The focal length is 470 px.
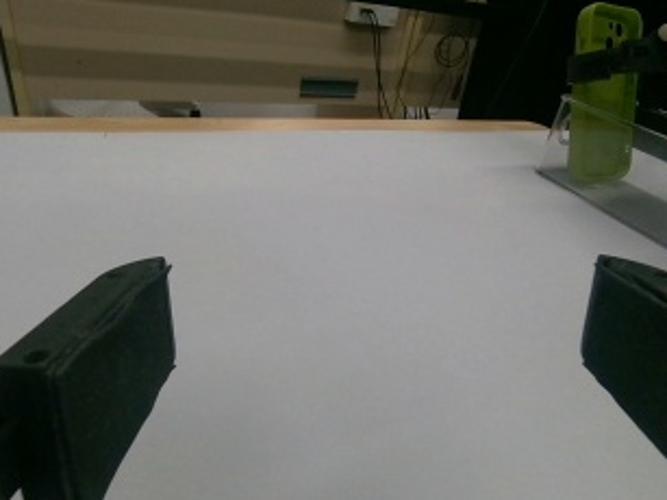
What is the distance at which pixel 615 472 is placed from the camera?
0.581 feet

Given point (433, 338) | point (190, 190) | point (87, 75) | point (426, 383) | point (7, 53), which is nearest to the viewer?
point (426, 383)

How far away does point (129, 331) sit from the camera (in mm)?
73

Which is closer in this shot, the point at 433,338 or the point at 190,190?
the point at 433,338

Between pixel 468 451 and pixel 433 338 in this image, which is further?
pixel 433 338

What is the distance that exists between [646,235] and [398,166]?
0.204 metres

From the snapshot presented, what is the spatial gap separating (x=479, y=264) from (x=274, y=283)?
0.131 meters

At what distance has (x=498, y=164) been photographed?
465 millimetres

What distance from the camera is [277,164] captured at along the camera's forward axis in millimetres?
375

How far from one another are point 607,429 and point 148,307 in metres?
0.196

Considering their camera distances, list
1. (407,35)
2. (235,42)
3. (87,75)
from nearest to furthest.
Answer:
1. (87,75)
2. (235,42)
3. (407,35)

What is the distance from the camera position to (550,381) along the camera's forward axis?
0.701 ft

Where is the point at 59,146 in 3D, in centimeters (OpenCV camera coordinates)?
(-19.8, -7.5, 33.4)

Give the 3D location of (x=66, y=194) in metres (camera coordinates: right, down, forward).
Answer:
(-0.162, -0.034, 0.280)

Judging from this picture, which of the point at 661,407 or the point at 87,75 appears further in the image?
the point at 87,75

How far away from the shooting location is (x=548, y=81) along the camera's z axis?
1.352 metres

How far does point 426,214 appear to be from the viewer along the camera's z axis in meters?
0.340

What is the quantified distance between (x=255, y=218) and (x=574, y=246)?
22.5cm

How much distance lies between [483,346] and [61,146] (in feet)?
1.028

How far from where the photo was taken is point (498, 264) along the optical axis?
0.972 ft

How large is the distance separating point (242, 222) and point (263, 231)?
16 millimetres

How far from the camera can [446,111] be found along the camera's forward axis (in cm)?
179.1

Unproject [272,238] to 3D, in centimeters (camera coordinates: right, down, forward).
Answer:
(-3.6, -0.7, 27.8)
